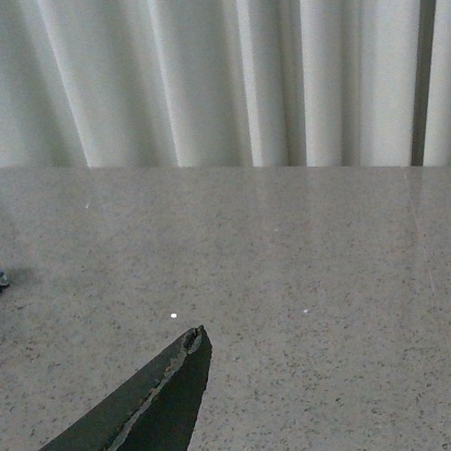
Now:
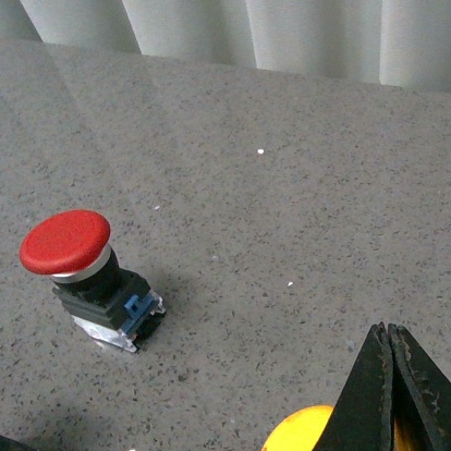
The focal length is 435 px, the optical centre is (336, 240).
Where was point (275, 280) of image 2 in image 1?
[91, 260]
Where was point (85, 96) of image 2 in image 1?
out of view
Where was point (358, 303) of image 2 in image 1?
[145, 261]
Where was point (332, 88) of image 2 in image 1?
[142, 171]
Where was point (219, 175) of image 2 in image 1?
[54, 221]
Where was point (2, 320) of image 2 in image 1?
out of view
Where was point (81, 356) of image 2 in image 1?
out of view
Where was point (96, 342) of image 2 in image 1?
out of view
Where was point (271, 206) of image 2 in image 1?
[92, 230]
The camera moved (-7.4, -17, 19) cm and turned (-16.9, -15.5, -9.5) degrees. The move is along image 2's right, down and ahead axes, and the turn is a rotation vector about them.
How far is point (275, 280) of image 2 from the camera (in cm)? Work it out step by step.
Match in image 1: (91, 260)
Lens distortion: small
With the camera's turn undone = (91, 260) rotated by (16.9, 15.5, 9.5) degrees = (232, 105)
Parallax in y = 105 - 280 = -175 px
Pixels from centre = 105 - 240 = -135 px
Depth = (focal length * move down - pixels from centre * move ahead) / parallax = (435 * (-17) - (-135) * 19) / (-175) = (-7395 - (-2565)) / (-175) = -4830 / (-175) = 27.6 cm
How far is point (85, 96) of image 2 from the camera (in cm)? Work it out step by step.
Match in image 1: out of view, so can't triangulate
Depth by eye ≈ 45.5 cm
